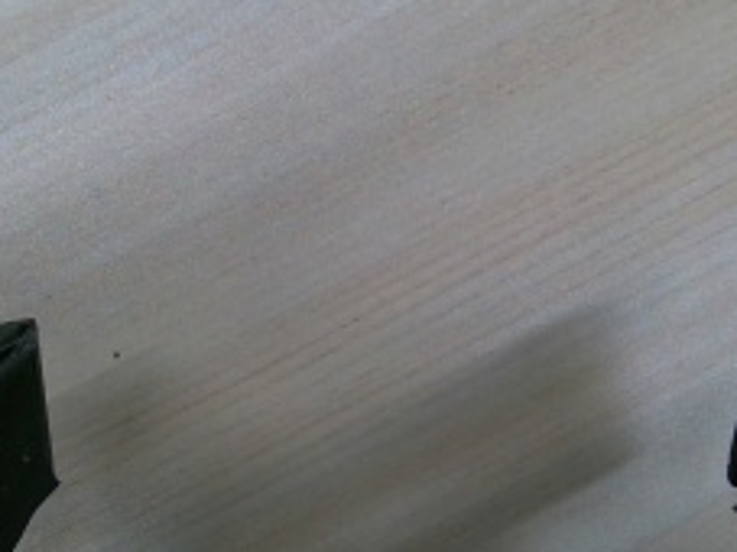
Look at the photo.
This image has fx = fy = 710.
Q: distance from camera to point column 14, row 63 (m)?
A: 0.108 m.
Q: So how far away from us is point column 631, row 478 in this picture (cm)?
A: 11.4 cm.
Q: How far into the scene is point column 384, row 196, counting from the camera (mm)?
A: 113 mm.
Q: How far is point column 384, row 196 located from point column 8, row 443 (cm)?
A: 6.5 cm.
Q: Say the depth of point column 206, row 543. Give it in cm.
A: 10.6 cm.
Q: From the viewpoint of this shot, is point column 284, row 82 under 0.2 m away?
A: Yes.
